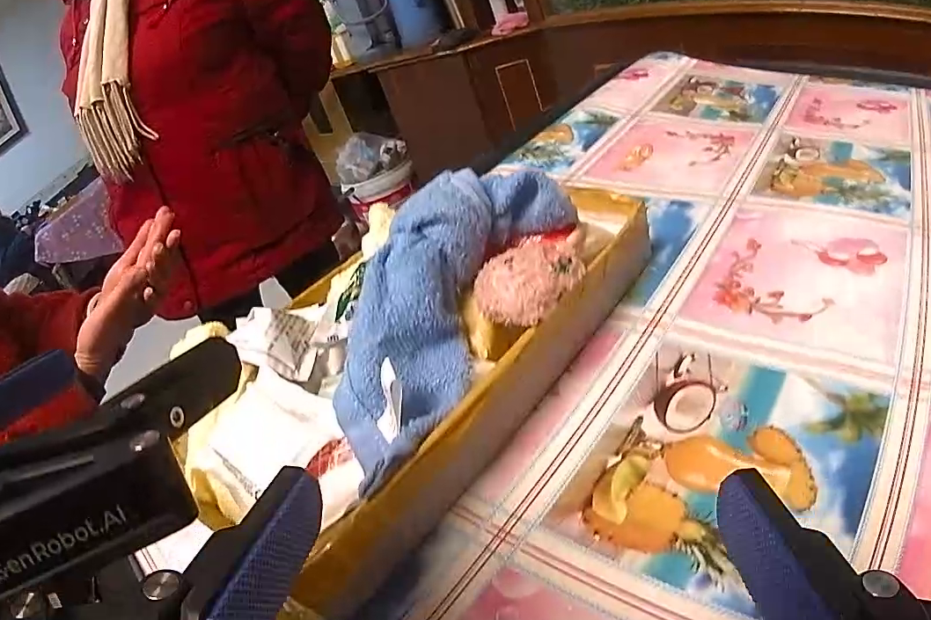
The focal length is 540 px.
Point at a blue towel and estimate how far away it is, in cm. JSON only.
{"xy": [414, 287], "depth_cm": 25.4}
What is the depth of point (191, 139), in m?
0.672
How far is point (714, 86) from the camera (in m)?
0.559
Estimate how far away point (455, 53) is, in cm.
144.5
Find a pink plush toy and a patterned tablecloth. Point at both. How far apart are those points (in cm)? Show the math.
Pink plush toy: at (532, 280), depth ~ 25.4 cm
Patterned tablecloth: at (810, 280), depth ~ 28.9 cm
Offset in the image plane ~ 16.8 cm
Depth offset = 28.9 - 25.4 = 3.5 cm
Total distance = sqrt(offset in the image plane**2 + depth offset**2) = sqrt(16.8**2 + 3.5**2) = 17.2 cm
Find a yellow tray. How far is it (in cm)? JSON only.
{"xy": [555, 331], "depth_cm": 26.2}
